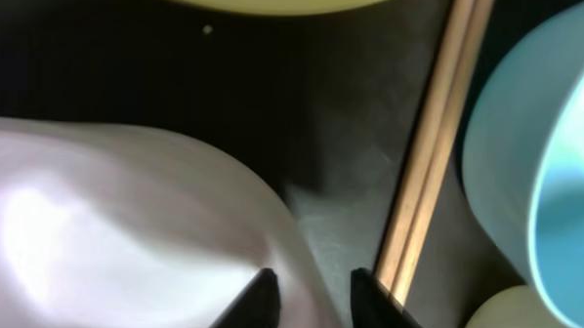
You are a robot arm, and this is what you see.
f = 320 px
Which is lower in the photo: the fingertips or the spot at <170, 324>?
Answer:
In the photo, the spot at <170, 324> appears lower than the fingertips.
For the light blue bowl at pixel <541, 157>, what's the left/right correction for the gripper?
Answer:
Roughly 2.2 inches right.
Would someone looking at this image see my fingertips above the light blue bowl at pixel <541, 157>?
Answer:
No.
